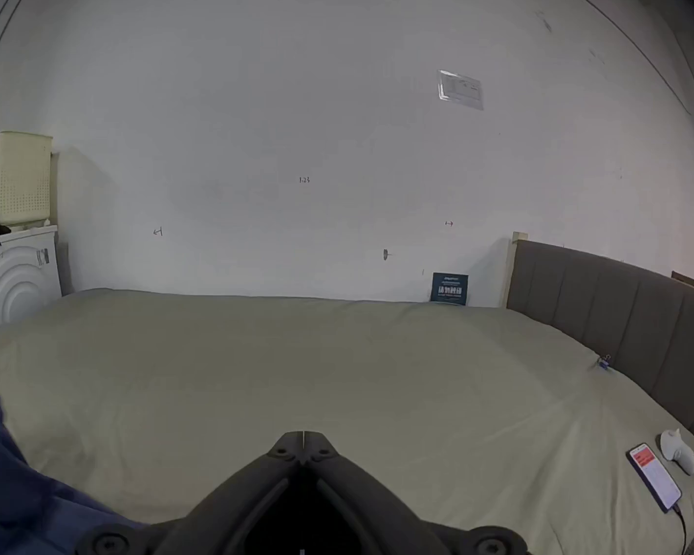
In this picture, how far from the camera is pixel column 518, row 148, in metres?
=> Pixel column 518, row 148 sits about 1.11 m away.
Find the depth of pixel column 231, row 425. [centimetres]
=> It's roughly 34 cm from the lens.
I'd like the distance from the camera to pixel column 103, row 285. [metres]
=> That's 1.01 m.
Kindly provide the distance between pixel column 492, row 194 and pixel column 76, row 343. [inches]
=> About 63 in apart.
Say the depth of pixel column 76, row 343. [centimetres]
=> About 47 cm.
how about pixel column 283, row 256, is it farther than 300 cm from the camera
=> no
